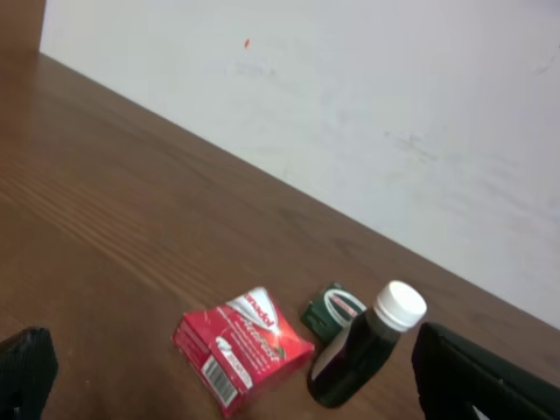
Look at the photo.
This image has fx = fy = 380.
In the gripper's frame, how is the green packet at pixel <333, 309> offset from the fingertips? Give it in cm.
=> Using the gripper's own axes, the move from the fingertips to the green packet at pixel <333, 309> is 10.2 cm to the right, 17.0 cm down and 21.2 cm forward.
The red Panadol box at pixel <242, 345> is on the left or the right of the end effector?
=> For the red Panadol box at pixel <242, 345>, it's right.
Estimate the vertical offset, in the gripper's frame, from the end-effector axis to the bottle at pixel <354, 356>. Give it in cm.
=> For the arm to point straight at the bottle at pixel <354, 356>, its up/down shift in the end effector's frame is 14.4 cm down.
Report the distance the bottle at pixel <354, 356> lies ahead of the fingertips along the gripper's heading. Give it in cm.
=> 13.0 cm in the pointing direction.
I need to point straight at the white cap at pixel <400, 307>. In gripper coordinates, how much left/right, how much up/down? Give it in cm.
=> The alignment correction needed for the white cap at pixel <400, 307> in the gripper's own frame is 12.0 cm to the right and 9.9 cm down.
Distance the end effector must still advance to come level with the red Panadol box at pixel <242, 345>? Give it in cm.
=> Around 12.9 cm to go.
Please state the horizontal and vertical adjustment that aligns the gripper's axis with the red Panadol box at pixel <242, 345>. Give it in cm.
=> In the end effector's frame, pointing the fingers straight at the red Panadol box at pixel <242, 345> calls for a shift of 1.2 cm to the right and 13.2 cm down.
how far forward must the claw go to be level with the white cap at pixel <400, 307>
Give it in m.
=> That'd be 0.131 m.
